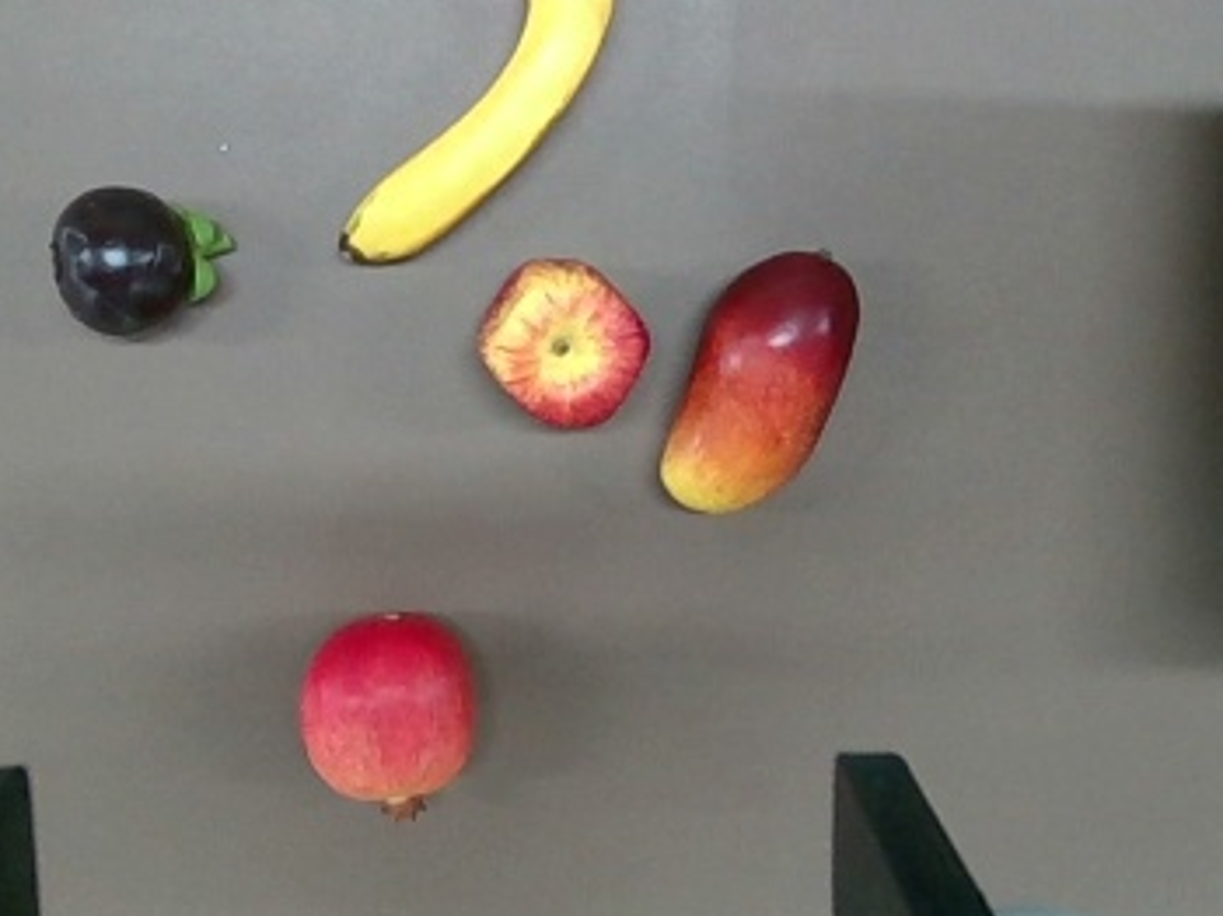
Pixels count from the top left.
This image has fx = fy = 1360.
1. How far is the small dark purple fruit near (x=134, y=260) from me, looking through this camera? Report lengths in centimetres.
Estimated at 56 cm.
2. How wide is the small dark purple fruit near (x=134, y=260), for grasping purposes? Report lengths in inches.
3 in wide.
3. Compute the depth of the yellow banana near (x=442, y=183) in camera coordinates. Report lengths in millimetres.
Depth: 572 mm.
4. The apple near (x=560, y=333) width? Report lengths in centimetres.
About 7 cm across.
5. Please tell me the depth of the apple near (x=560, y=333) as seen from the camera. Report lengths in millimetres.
Around 552 mm.
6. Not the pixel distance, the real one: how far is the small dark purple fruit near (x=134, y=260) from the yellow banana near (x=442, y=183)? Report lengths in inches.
Estimated: 5 in.
